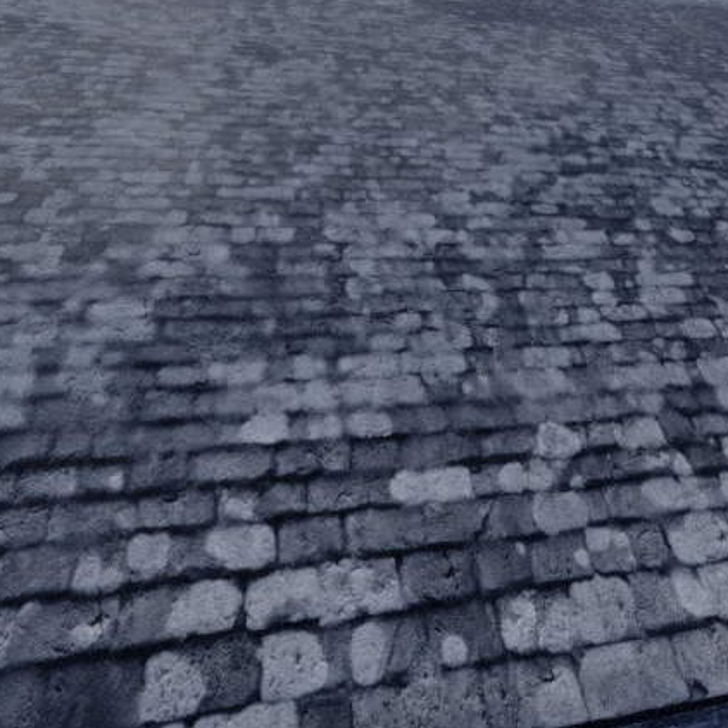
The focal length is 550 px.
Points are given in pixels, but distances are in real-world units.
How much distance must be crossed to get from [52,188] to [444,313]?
336 cm

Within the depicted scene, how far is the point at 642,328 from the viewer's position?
4520 mm

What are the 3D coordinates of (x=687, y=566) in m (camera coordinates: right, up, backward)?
(2.09, -1.29, -3.59)

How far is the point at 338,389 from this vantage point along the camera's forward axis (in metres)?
3.96

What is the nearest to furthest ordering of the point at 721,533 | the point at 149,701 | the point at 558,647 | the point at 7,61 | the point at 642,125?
the point at 149,701 < the point at 558,647 < the point at 721,533 < the point at 7,61 < the point at 642,125

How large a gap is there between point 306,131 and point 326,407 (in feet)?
9.83

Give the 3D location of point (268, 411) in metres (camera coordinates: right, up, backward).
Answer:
(-0.63, -0.29, -3.83)

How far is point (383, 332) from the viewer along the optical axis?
4.23 meters

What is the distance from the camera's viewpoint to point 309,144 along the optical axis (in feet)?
17.1

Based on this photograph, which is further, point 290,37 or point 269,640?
point 290,37

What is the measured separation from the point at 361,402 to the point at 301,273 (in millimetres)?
1216

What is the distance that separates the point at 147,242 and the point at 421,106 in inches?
130

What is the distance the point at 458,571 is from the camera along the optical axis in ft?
11.3

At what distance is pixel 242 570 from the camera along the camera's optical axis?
3.35 metres

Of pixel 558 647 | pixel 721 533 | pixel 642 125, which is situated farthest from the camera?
pixel 642 125

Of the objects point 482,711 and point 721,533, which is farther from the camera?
point 721,533

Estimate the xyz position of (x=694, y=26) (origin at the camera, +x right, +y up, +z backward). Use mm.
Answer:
(5206, 5303, -7730)

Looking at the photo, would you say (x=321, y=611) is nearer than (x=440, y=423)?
Yes

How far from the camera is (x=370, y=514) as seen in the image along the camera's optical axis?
3.56m

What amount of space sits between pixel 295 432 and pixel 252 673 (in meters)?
1.32

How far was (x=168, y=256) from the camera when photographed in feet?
14.4

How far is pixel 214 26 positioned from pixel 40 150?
2.79 meters

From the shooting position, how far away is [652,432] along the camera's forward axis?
13.3 ft
